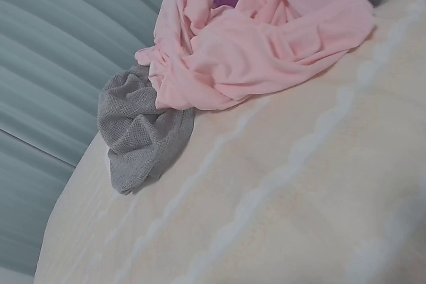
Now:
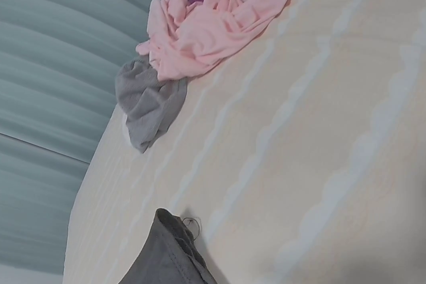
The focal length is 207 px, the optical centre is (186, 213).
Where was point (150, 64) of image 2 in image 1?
[149, 80]
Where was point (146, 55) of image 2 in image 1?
[146, 67]
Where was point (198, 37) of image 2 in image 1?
[223, 56]
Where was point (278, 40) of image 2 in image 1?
[359, 93]
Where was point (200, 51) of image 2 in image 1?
[224, 77]
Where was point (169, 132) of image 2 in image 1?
[161, 185]
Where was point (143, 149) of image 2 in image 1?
[125, 193]
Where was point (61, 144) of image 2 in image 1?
[49, 143]
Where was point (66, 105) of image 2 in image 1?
[60, 102]
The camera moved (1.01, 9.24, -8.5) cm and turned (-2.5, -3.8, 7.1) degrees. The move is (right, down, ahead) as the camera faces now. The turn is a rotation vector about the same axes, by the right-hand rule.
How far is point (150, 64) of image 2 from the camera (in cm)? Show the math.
In image 1: (149, 80)
Lens distortion: too large to triangulate
Depth by eye ~ 33.1 cm
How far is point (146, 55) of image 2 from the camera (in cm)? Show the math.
In image 1: (146, 67)
Lens distortion: too large to triangulate
Depth by eye ~ 34.2 cm
